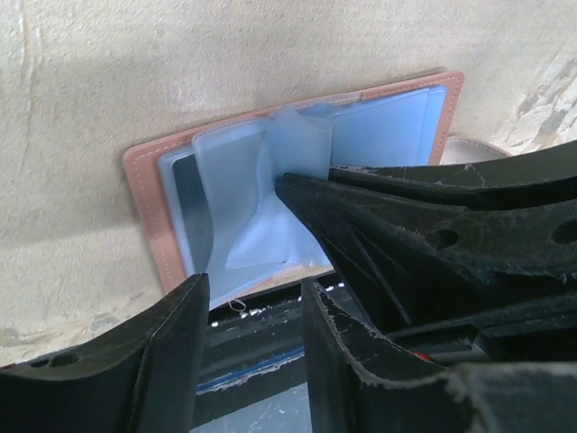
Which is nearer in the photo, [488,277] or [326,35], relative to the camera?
[488,277]

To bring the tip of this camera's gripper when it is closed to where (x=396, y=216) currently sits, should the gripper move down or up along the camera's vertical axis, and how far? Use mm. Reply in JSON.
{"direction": "up", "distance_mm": 26}

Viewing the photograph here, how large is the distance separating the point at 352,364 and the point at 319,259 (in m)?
0.154

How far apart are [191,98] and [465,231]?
0.101 meters

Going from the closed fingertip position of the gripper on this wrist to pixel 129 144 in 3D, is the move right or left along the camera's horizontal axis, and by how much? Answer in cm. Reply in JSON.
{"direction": "left", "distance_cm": 4.4}

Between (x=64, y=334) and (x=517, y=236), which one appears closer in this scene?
(x=517, y=236)

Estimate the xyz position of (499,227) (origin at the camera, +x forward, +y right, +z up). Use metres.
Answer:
(0.107, 0.058, -0.003)

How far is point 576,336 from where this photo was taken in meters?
0.103

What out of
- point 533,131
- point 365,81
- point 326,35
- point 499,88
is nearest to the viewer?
point 326,35

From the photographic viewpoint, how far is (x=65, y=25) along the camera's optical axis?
4.21 inches

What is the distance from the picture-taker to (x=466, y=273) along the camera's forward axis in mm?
115

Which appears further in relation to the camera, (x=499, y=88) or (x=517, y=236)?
(x=499, y=88)

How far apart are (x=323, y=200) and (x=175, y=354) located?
0.276 ft

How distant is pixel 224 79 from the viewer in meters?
0.140

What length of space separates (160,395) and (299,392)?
10.76 inches

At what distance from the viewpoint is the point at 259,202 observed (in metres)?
0.175

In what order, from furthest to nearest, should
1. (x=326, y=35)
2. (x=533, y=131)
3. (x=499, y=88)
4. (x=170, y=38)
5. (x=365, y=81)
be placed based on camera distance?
(x=533, y=131), (x=499, y=88), (x=365, y=81), (x=326, y=35), (x=170, y=38)

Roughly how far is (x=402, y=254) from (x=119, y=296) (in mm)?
128

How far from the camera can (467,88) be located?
8.18 inches

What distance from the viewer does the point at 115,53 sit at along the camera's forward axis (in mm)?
117

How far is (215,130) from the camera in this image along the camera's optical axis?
0.148m

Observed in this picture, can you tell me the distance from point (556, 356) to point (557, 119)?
8.93 inches

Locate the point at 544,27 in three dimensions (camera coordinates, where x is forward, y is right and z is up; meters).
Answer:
(0.209, 0.136, 0.100)

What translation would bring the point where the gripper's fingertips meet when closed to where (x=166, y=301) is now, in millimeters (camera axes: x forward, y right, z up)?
(-39, -22, 1)

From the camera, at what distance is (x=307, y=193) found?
0.157 meters

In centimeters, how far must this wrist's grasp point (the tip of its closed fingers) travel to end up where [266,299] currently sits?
9.1

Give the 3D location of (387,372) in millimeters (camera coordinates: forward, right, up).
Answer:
(64, 16, -26)
